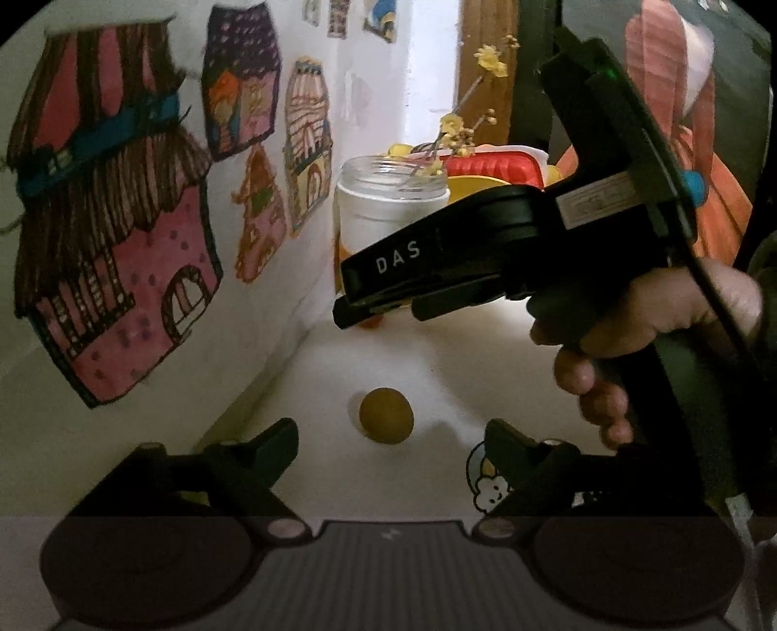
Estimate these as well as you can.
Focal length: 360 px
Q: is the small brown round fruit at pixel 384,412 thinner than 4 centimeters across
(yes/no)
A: Yes
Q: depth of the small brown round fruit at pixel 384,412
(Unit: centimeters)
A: 17.5 centimeters
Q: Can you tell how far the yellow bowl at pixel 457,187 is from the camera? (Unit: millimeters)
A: 279 millimeters
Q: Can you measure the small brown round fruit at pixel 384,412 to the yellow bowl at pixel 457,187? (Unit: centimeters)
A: 20.1 centimeters
